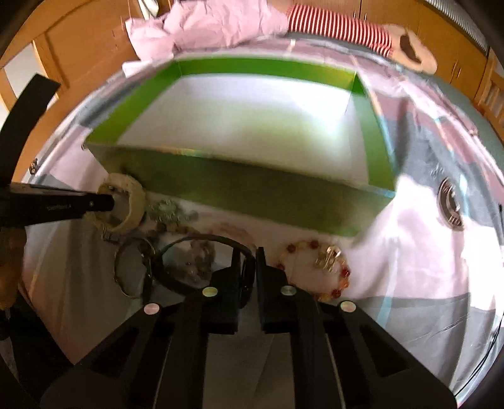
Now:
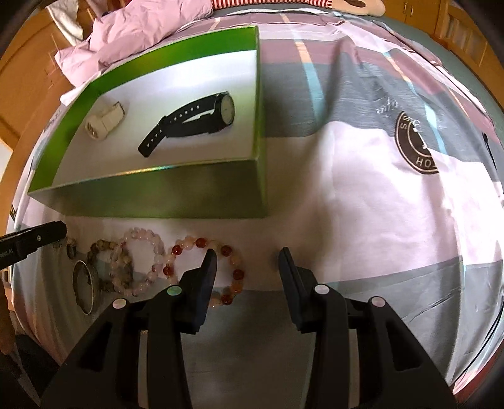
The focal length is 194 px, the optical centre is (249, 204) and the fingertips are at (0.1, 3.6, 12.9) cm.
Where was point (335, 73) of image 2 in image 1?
[402, 132]
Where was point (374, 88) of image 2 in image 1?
[428, 152]
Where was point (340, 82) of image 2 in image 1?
[407, 142]
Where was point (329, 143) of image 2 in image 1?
[398, 193]
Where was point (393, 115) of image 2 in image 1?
[438, 178]
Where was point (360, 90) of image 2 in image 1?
[419, 152]
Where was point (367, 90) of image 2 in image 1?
[423, 152]
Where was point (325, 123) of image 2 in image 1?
[397, 176]
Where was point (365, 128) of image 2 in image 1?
[421, 185]
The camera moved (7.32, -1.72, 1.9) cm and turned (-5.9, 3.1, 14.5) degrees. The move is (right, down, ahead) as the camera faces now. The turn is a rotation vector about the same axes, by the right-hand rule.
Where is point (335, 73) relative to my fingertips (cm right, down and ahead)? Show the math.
In image 1: (402, 132)
Lens distortion: too large to triangulate
Estimated depth ≈ 18.3 cm
Right of the camera ≈ 10.7 cm
Down from the camera ≈ -16.3 cm
From the fingertips = (right, down, depth) - fingertips = (10.7, -16.3, 18.3) - (0.1, 3.6, 12.9) = (10.6, -19.9, 5.4) cm
Between the fingers? no
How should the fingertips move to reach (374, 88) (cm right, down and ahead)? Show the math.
In image 1: (428, 152)
Lens distortion: too large to triangulate
Estimated depth ≈ 17.6 cm
Right of the camera ≈ 15.9 cm
Down from the camera ≈ -14.8 cm
From the fingertips = (right, down, depth) - fingertips = (15.9, -14.8, 17.6) - (0.1, 3.6, 12.9) = (15.8, -18.4, 4.7) cm
Between the fingers? no
